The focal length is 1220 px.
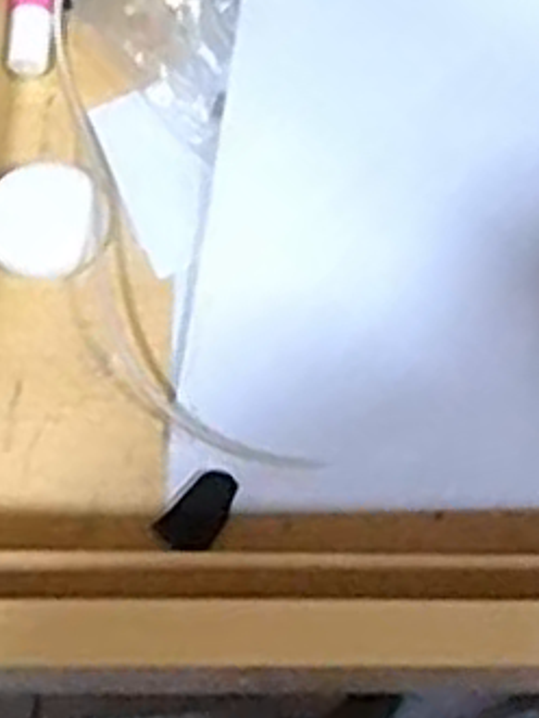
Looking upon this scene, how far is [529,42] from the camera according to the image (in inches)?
19.69

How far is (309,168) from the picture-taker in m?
0.498

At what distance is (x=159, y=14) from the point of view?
1.695 feet

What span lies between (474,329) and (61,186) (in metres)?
0.173

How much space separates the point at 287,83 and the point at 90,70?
0.087m

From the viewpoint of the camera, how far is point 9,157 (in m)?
0.510

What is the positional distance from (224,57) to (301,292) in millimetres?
107

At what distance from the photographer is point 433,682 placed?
502 millimetres

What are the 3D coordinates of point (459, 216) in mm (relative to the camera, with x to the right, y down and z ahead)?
(78, -58, 490)

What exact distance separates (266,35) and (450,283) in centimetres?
13.1

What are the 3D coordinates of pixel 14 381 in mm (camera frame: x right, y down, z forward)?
(-98, 8, 486)

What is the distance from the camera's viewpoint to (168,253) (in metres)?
0.493

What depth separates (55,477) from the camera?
18.59 inches

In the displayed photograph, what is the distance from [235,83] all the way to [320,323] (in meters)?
0.109

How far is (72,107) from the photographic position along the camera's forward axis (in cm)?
52.0

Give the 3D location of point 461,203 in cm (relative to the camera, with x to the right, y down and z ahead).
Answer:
(7.9, -6.4, 49.1)

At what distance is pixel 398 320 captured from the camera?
482 millimetres

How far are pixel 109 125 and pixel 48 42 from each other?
4.6cm
